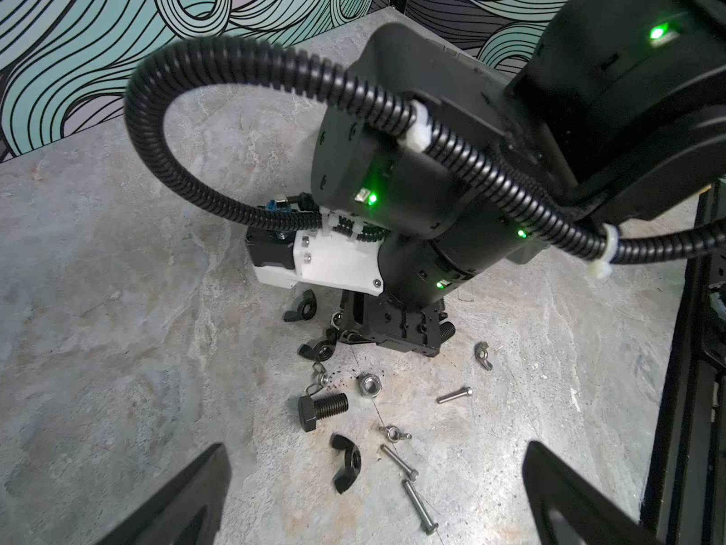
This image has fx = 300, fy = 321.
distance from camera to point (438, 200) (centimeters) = 13
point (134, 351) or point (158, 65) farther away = point (134, 351)
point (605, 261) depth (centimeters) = 11
